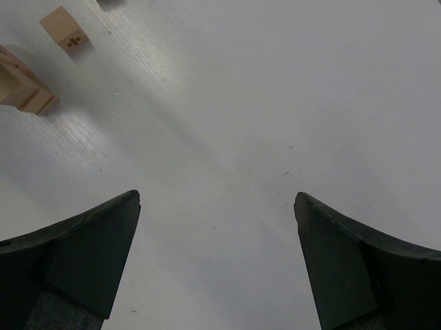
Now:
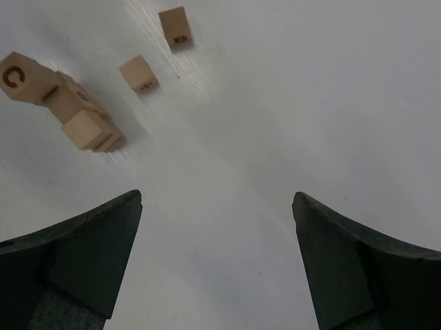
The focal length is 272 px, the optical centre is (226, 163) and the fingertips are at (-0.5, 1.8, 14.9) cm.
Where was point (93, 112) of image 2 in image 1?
[13, 67]
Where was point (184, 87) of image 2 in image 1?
[116, 43]
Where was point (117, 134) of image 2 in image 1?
[47, 93]
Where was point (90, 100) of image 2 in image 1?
[8, 53]
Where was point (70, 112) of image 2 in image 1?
out of view
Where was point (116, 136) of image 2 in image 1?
[45, 95]
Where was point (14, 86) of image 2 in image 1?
out of view
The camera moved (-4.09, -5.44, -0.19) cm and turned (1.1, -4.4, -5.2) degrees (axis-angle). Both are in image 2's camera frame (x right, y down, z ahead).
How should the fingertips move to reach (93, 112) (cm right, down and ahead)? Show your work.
In image 1: (13, 67)
Lens distortion: small
Without the rotation = (13, 67) rotated by (-1.1, 4.4, 5.2) degrees = (55, 61)
Disparity in y = 61 - 112 = -51 px
Pixels from centre = 61 - 163 = -102 px
Depth = (focal length * move down - pixels from centre * move ahead) / disparity = (272 * (-5.44) - (-102) * (-0.19)) / (-51) = (-1479.68 - 19.38) / (-51) = -1499.06 / (-51) = 29.4 cm
Right of the camera ≈ -14.5 cm
Down from the camera ≈ -5.6 cm
Offset = (right, down, depth) - fingertips = (-14.5, -5.6, 29.4) - (-0.5, 1.8, 14.9) = (-14.0, -7.4, 14.5) cm
Would the fingertips close on that exact spot? no
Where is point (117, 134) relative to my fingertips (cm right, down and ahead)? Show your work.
In image 1: (47, 93)
Lens distortion: small
Without the rotation = (47, 93) rotated by (-1.1, 4.4, 5.2) degrees = (83, 87)
Disparity in y = 87 - 134 = -47 px
Pixels from centre = 87 - 163 = -76 px
Depth = (focal length * move down - pixels from centre * move ahead) / disparity = (272 * (-5.44) - (-76) * (-0.19)) / (-47) = (-1479.68 - 14.44) / (-47) = -1494.12 / (-47) = 31.8 cm
Right of the camera = (x - centre x) * depth / focal length = (117 - 226) * 31.8 / 272 = -12.7 cm
Down from the camera = (y - centre y) * depth / focal length = (134 - 163) * 31.8 / 272 = -3.4 cm
Offset = (right, down, depth) - fingertips = (-12.7, -3.4, 31.8) - (-0.5, 1.8, 14.9) = (-12.2, -5.2, 16.9) cm
Would the fingertips close on that exact spot? no
